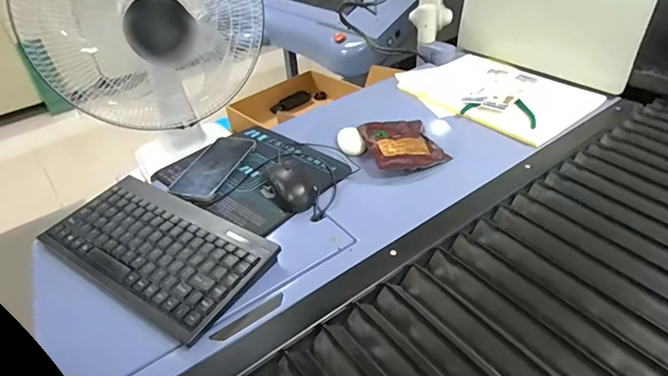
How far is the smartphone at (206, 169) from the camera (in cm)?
67.0
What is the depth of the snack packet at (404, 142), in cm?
72.6
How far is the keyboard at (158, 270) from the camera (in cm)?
52.9
